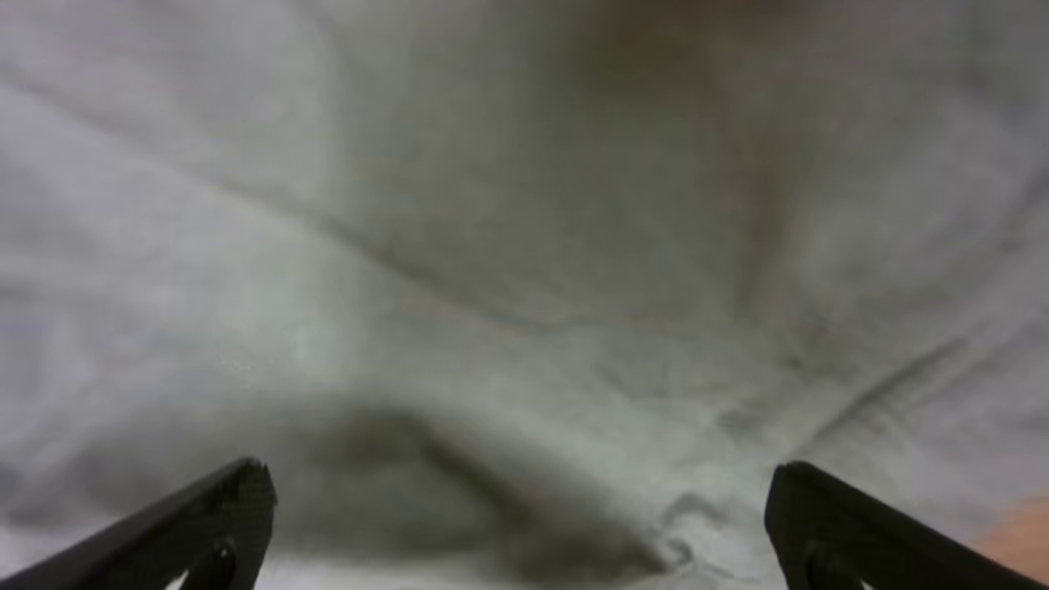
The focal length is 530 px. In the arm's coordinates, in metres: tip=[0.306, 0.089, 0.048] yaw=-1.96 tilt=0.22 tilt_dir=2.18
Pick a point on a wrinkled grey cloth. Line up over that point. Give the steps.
Wrinkled grey cloth: pixel (530, 261)
Going straight down, the gripper lands at: (547, 298)
Error right in the picture: about -0.005 m
Error up in the picture: about 0.011 m
Picture right, in the arm's axes = (cos(yaw), sin(yaw)) = (cos(-1.96), sin(-1.96)) = (-0.379, -0.925)
Picture up, in the arm's axes = (-sin(yaw), cos(yaw)) = (0.925, -0.379)
Move = error right * picture right + error up * picture up = -0.005 * (-0.379, -0.925) + 0.011 * (0.925, -0.379) = (0.012, 0.000) m
Target = tip + move = (0.306, 0.089) + (0.012, 0.000) = (0.318, 0.089) m
Distance to move = sqrt(0.012^2 + 0.000^2) = 0.012 m
Lined up already (within 0.02 m)? 0.012 < 0.02, so yes
